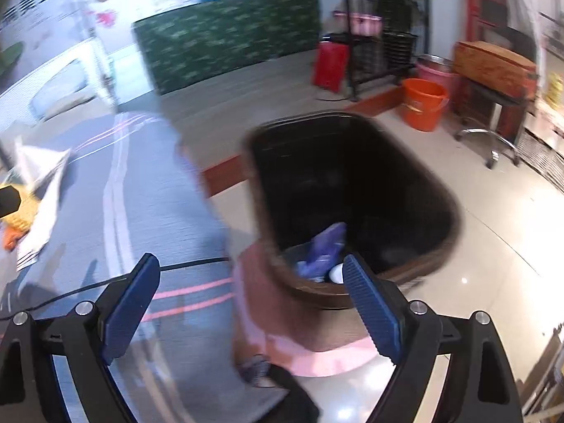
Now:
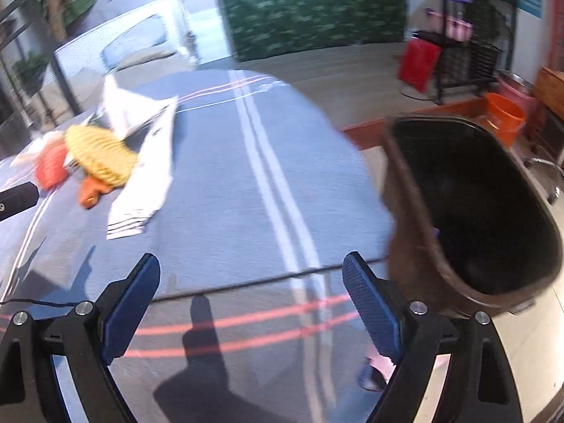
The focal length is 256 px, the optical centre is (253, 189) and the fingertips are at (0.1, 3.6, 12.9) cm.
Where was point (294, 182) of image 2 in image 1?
[130, 207]
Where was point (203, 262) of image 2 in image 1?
[64, 276]
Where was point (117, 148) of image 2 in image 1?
[27, 199]
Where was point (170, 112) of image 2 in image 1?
[63, 162]
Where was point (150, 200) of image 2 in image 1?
[41, 237]
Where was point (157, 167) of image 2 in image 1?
[48, 211]
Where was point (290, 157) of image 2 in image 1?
[132, 188]
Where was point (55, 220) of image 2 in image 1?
out of view
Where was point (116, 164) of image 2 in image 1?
[25, 213]
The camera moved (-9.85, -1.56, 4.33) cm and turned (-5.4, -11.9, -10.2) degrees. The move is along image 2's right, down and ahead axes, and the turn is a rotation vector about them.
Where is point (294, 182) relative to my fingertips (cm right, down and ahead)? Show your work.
In image 1: (130, 207)
Lens distortion: too large to triangulate
Depth ≈ 19.3 cm
Right of the camera = (x − centre x) × depth ÷ focal length = (294 − 253) × 19.3 ÷ 256 = 3.1 cm
Down from the camera = (y − centre y) × depth ÷ focal length = (182 − 189) × 19.3 ÷ 256 = -0.5 cm
From the fingertips = (right, down, depth) − fingertips = (3.1, -0.5, 19.3) − (0.1, 3.6, 12.9) = (3.0, -4.1, 6.4) cm
Between the fingers? no
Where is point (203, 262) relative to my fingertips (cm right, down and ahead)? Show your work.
In image 1: (64, 276)
Lens distortion: too large to triangulate
Depth ≈ 15.4 cm
Right of the camera ≈ -3.2 cm
Down from the camera ≈ 4.6 cm
From the fingertips = (right, down, depth) − fingertips = (-3.2, 4.6, 15.4) − (0.1, 3.6, 12.9) = (-3.3, 1.0, 2.5) cm
Between the fingers? no
